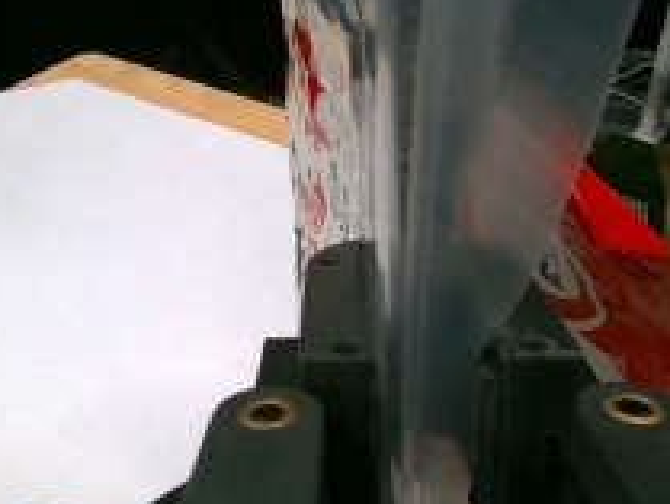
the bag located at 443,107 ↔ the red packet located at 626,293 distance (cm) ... 10.3
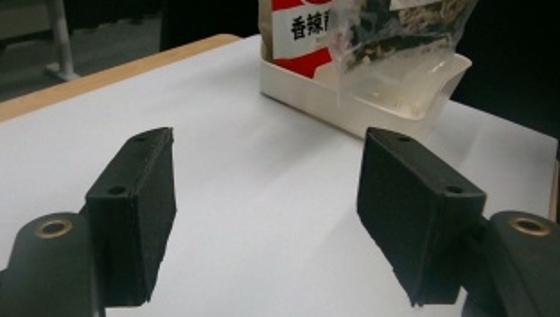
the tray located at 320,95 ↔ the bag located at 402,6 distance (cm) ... 16.5
